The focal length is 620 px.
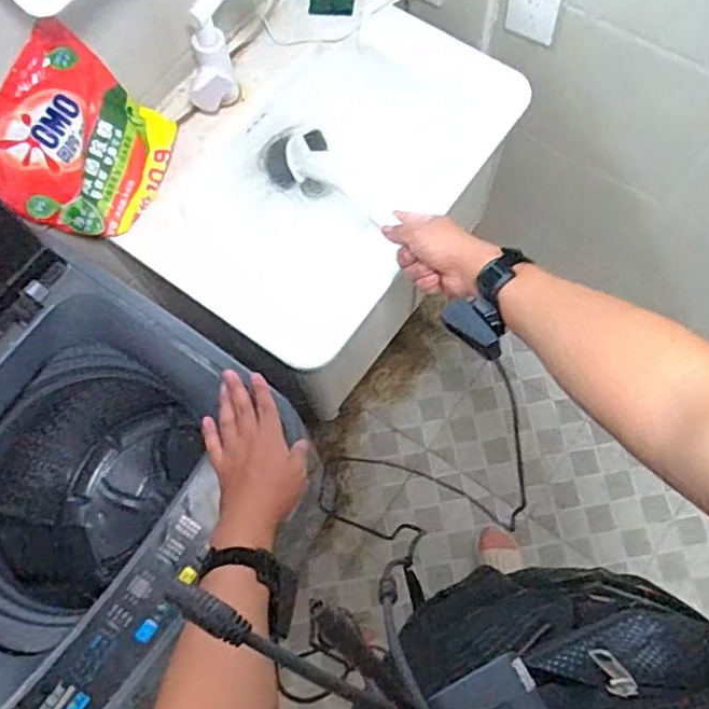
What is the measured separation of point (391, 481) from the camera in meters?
1.637

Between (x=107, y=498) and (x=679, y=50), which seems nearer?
(x=679, y=50)

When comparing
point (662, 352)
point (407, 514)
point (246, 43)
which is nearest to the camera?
point (662, 352)

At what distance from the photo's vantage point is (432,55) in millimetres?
1043

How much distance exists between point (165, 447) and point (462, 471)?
2.576ft

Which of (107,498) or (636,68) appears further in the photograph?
(107,498)

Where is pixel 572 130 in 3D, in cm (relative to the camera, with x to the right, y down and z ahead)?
(43.9, -44.9, 123.4)

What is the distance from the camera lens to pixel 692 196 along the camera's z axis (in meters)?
1.162

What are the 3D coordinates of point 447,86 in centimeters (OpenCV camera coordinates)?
(15.7, -45.1, 103.8)

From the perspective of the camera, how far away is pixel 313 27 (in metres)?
1.077

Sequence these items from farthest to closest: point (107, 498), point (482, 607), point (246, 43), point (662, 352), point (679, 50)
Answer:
point (107, 498)
point (246, 43)
point (679, 50)
point (482, 607)
point (662, 352)

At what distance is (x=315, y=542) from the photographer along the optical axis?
60.01 inches

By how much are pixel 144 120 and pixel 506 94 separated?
0.574 meters

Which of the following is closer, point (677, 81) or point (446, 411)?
point (677, 81)

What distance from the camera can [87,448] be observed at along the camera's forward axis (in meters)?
1.213

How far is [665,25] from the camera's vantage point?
938mm

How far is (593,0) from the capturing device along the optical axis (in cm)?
97.3

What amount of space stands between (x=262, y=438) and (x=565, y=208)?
0.994 metres

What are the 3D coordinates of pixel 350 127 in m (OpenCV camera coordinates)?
(-0.006, -0.394, 1.076)

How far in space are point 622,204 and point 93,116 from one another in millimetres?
1018

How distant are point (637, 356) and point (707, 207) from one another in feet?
2.914

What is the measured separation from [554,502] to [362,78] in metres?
1.107

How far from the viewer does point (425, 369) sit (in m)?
1.734
